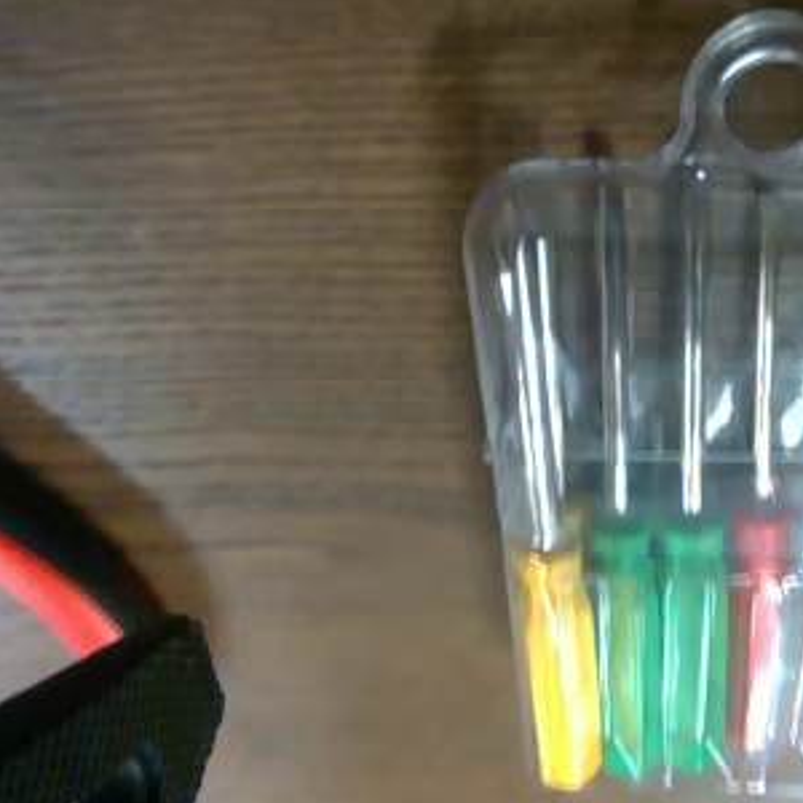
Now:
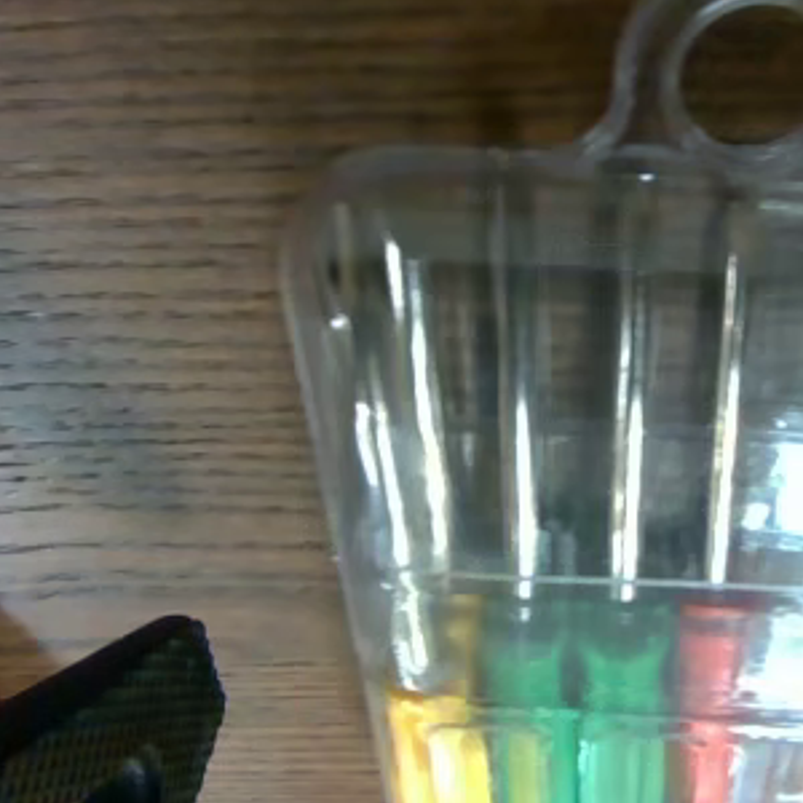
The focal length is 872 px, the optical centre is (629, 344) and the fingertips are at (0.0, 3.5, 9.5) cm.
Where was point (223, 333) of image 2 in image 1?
[357, 293]
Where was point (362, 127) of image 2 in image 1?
[473, 144]
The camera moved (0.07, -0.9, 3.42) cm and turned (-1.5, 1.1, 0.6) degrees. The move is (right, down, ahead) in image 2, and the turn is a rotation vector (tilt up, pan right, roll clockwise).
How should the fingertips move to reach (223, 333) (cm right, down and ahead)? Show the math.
Match in image 1: (357, 293)
Lens distortion: small
Corrected for the turn = (357, 293) rotated by (1.5, -1.1, -0.6) degrees = (337, 273)
Parallax in x = 337 - 223 = 114 px
Pixels from centre = 337 - 629 = -292 px
Depth = (focal length × move right - pixels from centre × move ahead) / parallax = (872 × 0.07 - (-292) × 3.42) / 114 = (61.04 - (-998.64)) / 114 = 1059.68 / 114 = 9.3 cm
Right of the camera = (x - centre x) × depth / focal length = (223 - 629) × 9.3 / 872 = -4.3 cm
Down from the camera = (y - centre y) × depth / focal length = (333 - 344) × 9.3 / 872 = -0.1 cm
Offset = (right, down, depth) - fingertips = (-4.3, -0.1, 9.3) - (0.0, 3.5, 9.5) = (-4.3, -3.6, -0.2) cm
Between the fingers? no
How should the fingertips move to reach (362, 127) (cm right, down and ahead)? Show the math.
Match in image 1: (473, 144)
Lens distortion: small
Corrected for the turn = (473, 144) rotated by (1.5, -1.1, -0.6) degrees = (452, 121)
Parallax in x = 452 - 362 = 90 px
Pixels from centre = 452 - 629 = -177 px
Depth = (focal length × move right - pixels from centre × move ahead) / parallax = (872 × 0.07 - (-177) × 3.42) / 90 = (61.04 - (-605.34)) / 90 = 666.38 / 90 = 7.4 cm
Right of the camera = (x - centre x) × depth / focal length = (362 - 629) × 7.4 / 872 = -2.3 cm
Down from the camera = (y - centre y) × depth / focal length = (127 - 344) × 7.4 / 872 = -1.8 cm
Offset = (right, down, depth) - fingertips = (-2.3, -1.8, 7.4) - (0.0, 3.5, 9.5) = (-2.3, -5.3, -2.1) cm
Between the fingers? no
